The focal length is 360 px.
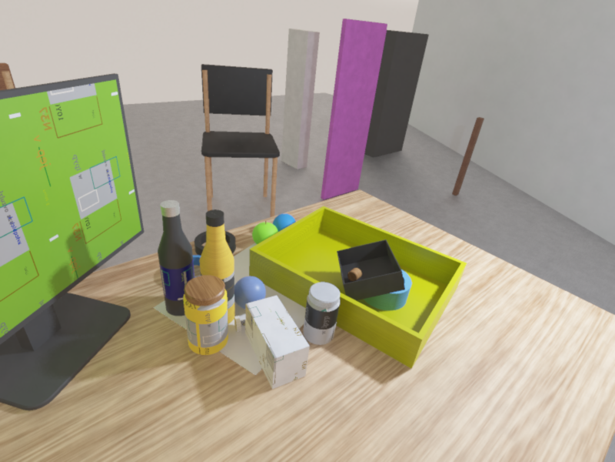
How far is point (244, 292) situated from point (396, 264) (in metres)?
0.312

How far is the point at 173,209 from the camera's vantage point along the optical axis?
60.0cm

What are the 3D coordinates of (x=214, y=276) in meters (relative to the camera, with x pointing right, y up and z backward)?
(-0.159, -0.079, -0.610)

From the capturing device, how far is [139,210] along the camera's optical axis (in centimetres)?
77.4

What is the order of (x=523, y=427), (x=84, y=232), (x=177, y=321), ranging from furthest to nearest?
1. (x=177, y=321)
2. (x=84, y=232)
3. (x=523, y=427)

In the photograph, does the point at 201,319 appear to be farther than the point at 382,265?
No

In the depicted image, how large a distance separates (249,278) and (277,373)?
0.210 m

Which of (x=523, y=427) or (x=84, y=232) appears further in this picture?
(x=84, y=232)

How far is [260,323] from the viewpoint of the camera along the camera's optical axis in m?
0.602

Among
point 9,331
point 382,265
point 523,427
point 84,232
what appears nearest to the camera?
point 9,331

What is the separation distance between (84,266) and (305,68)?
245.4 centimetres

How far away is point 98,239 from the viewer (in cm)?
67.1

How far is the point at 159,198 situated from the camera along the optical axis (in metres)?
2.411

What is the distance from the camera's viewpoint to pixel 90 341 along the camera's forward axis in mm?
618

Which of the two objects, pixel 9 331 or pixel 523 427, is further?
pixel 523 427

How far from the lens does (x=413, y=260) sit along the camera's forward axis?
0.890 m

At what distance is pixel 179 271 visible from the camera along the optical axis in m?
0.647

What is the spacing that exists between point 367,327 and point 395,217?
56.3cm

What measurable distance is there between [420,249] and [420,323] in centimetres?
19.7

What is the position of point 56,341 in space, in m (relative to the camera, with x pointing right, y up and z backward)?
(-0.432, -0.190, -0.611)

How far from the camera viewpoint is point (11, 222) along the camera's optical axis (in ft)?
1.638

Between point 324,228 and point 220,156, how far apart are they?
1.151m

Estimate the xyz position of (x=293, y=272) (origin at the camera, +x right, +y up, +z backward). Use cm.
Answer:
(-2.9, -8.5, -73.2)
